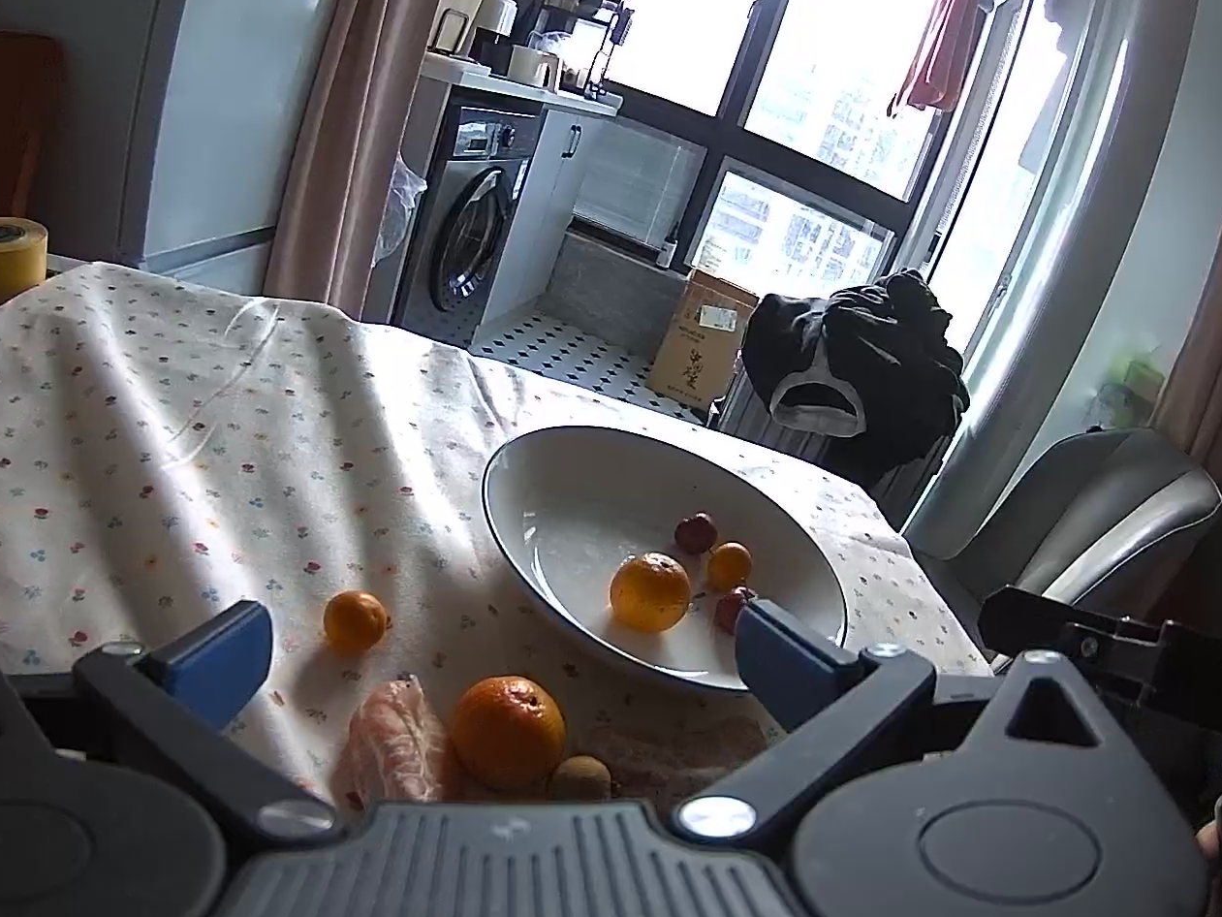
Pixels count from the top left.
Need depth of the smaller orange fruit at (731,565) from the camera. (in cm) 37.8 centimeters
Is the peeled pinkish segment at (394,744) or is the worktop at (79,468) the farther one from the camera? the worktop
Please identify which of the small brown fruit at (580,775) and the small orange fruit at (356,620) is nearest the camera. the small brown fruit
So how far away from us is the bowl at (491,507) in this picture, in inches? 13.2 inches
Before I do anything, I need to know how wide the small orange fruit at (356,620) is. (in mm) 27 millimeters
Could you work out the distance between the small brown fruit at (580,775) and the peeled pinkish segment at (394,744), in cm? 6.7 centimeters
